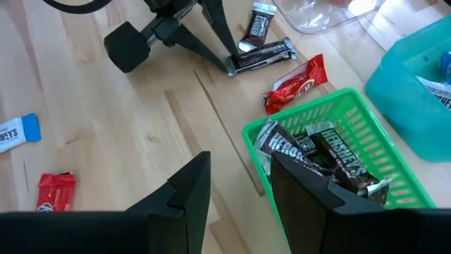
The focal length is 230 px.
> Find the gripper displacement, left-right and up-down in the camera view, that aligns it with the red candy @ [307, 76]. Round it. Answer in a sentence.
In the wrist camera view, aligning the jaws with the red candy @ [307, 76] takes a move of 8 centimeters to the right and 2 centimeters up.
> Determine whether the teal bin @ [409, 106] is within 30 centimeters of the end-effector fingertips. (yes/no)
yes
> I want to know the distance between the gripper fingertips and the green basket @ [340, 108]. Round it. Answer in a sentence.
The distance from the fingertips to the green basket is 15 centimeters.
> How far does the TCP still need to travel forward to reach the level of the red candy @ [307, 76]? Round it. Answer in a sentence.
The forward distance from the fingertips along the tool axis to the red candy @ [307, 76] is 16 centimeters.
